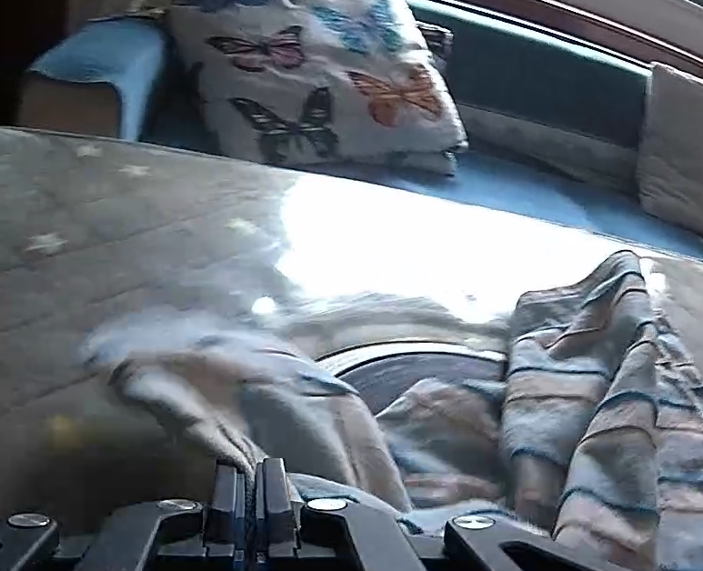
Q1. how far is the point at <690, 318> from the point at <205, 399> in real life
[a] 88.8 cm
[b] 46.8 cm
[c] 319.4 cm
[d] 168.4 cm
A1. b

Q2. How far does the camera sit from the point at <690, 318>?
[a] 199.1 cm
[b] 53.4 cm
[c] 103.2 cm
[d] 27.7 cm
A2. b

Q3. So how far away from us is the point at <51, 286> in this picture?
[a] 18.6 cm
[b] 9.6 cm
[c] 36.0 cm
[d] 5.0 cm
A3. c

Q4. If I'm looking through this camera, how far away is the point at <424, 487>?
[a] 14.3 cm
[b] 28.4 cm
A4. b

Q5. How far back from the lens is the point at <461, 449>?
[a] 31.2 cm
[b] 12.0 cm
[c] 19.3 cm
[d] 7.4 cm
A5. a

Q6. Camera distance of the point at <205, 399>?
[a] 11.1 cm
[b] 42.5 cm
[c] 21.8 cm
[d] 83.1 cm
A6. c

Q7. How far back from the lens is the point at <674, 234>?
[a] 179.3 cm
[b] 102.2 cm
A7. a

